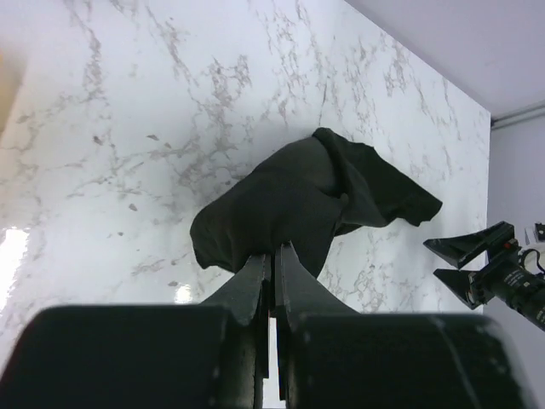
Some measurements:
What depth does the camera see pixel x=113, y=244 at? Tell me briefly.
The distance from the camera to pixel x=113, y=244 is 0.380 meters.
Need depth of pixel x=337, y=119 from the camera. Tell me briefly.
The distance between the lens and pixel x=337, y=119 is 0.578 meters.
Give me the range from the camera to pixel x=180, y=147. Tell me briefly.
The scene depth at pixel x=180, y=147 is 0.432 meters.
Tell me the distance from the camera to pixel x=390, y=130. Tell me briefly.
The z-distance from the camera to pixel x=390, y=130 is 0.645 meters.
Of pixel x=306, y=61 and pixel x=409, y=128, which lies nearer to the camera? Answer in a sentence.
From the camera's viewpoint, the closer of pixel x=306, y=61 and pixel x=409, y=128 is pixel x=306, y=61.
